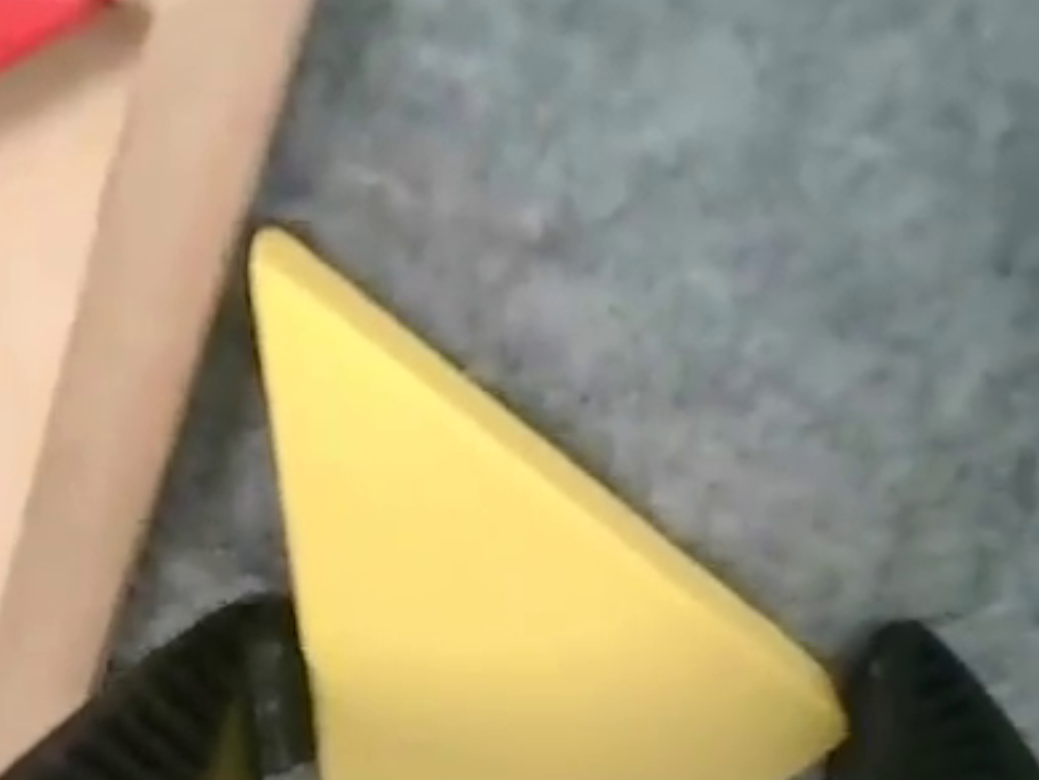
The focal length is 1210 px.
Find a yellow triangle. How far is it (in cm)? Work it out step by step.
Location: (552, 706)
Opposite edges: (304, 652), (729, 592)
Size in pixels = sqrt((729 - 304)**2 + (652 - 592)**2) = 429 px
True size ~ 4.0 cm
Distance = focal length * true size / size in pixels = 1210 * 4.0 / 429 = 11.3 cm
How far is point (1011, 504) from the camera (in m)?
0.112
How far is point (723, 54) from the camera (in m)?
0.094
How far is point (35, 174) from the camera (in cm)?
10.0
